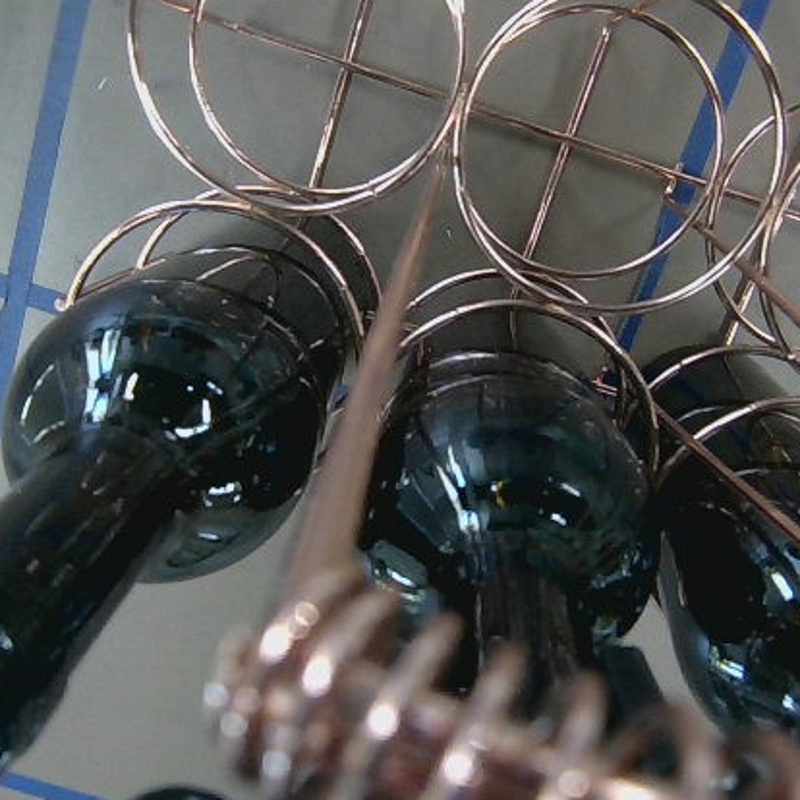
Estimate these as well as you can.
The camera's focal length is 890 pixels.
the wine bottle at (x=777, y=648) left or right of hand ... Right
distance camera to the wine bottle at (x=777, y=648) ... 207 mm
